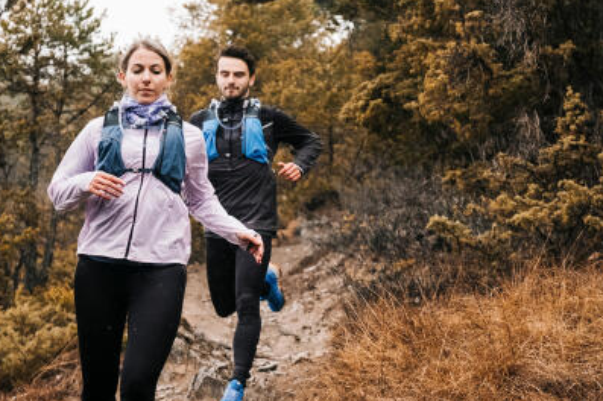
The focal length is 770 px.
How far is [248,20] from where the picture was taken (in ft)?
73.7

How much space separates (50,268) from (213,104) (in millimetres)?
12262

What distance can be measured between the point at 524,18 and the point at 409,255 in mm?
2789

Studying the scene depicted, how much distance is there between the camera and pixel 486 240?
23.0 ft

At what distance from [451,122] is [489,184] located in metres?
1.17

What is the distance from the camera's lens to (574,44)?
838 cm

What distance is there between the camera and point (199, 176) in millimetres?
3701

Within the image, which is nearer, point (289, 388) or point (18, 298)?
point (289, 388)

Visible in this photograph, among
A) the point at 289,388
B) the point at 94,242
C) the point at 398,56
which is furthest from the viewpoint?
the point at 398,56

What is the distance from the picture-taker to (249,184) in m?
5.15

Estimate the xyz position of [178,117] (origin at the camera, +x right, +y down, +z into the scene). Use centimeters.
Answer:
(-57, -38, 358)

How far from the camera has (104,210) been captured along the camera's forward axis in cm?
336

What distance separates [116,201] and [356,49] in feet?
47.4

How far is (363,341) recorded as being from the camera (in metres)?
5.28

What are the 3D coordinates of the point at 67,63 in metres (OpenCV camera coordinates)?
(-5.09, -2.99, 16.85)

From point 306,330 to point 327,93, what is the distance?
27.6 ft

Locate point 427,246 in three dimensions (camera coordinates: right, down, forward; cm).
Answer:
(135, 50, 832)

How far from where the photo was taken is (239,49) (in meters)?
5.26

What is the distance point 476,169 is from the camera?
8289mm

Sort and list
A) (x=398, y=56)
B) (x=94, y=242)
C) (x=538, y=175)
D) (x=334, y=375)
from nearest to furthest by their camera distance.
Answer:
1. (x=94, y=242)
2. (x=334, y=375)
3. (x=538, y=175)
4. (x=398, y=56)

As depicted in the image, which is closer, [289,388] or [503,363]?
[503,363]

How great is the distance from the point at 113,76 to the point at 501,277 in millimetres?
13337
